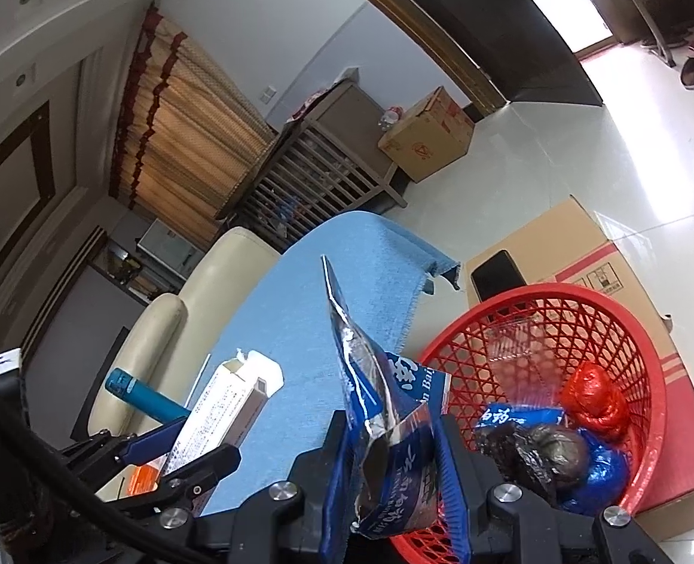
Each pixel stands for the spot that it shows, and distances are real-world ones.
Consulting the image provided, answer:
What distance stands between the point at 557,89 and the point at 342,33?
143.3 cm

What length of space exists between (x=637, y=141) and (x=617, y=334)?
1280mm

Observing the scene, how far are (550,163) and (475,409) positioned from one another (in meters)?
1.39

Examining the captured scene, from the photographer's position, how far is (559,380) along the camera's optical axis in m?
0.29

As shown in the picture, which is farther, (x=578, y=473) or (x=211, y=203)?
(x=211, y=203)

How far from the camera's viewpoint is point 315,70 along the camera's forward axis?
239.4 centimetres

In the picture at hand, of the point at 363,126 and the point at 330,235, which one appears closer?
the point at 330,235

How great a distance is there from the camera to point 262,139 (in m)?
3.04

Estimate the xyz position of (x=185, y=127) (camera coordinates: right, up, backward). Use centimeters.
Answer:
(-159.3, 153.1, -312.3)

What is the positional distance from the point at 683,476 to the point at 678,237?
816 millimetres

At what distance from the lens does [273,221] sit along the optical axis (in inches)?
112.90

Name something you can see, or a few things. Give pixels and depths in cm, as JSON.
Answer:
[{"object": "blue snack wrapper", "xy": [384, 430], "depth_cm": 10.0}]

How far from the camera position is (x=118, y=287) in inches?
166.59

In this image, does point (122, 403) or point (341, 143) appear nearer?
point (122, 403)

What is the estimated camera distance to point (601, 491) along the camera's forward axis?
18.2 cm

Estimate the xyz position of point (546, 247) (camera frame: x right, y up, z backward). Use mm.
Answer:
(281, 55, -468)

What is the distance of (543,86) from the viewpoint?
5.180ft

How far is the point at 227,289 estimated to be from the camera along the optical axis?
1.16 metres
